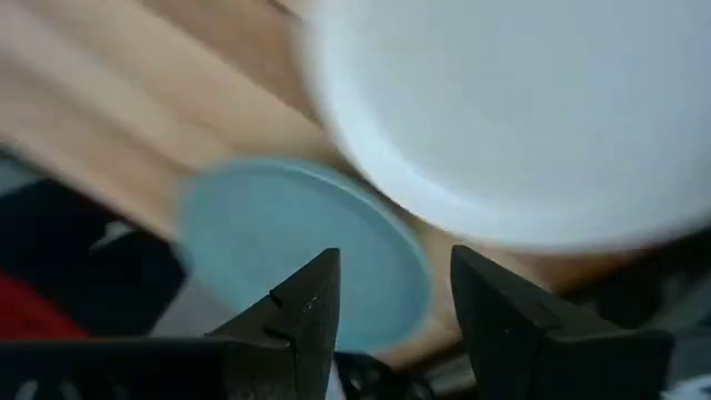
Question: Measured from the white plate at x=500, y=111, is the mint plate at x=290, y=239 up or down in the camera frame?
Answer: down

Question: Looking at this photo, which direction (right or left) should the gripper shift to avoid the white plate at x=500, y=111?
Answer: left

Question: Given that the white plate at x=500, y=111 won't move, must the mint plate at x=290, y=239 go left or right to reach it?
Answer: right

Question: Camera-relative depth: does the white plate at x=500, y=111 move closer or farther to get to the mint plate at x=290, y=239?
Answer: farther

